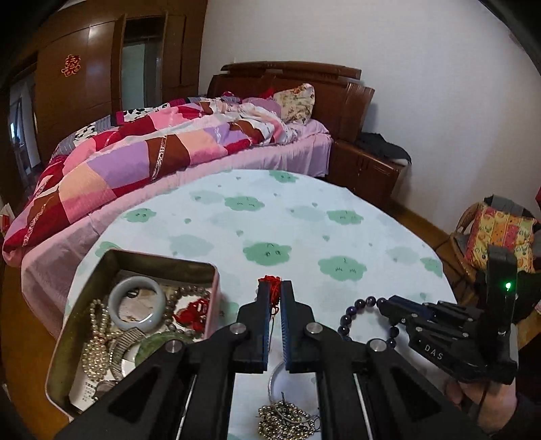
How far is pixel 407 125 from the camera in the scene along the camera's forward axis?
3.914ft

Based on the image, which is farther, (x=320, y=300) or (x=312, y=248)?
(x=312, y=248)

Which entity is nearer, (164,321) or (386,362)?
(386,362)

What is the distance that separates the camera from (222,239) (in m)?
0.301

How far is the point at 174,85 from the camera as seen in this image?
2.287 m

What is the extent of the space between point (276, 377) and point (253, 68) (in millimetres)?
2480

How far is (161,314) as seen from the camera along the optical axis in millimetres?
187

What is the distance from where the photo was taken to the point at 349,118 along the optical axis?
1300mm

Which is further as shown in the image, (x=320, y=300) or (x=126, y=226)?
(x=126, y=226)

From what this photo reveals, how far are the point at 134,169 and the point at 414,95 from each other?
1813 millimetres

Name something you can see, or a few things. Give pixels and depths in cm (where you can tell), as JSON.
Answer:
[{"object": "tin box", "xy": [135, 259], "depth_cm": 20.7}, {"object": "red-cord necklace", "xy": [273, 282]}, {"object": "pale jade bangle", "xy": [136, 301]}, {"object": "bed", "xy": [162, 149], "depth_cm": 70.9}]

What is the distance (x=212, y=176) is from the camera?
428 mm

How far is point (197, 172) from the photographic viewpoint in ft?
2.634

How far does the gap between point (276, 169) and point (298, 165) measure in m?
0.205

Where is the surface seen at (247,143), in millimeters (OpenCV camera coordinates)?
(-131, -472, 1015)

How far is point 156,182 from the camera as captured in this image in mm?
693

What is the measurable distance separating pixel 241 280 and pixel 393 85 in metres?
1.756

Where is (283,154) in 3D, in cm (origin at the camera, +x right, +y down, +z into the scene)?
(6.0, -43.7, 109.4)
